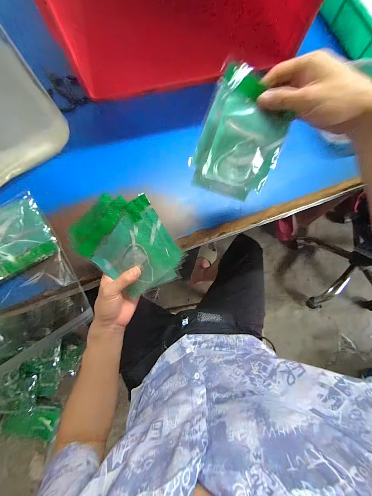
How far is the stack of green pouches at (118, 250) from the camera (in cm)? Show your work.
Endpoints: (99, 197), (158, 286)
Actual size ~ 18.3 cm
Size in pixels = sqrt((158 - 99)**2 + (286 - 197)**2) = 107 px
Focal length ~ 200 px
Depth = focal length * actual size / size in pixels = 200 * 18.3 / 107 = 34.2 cm
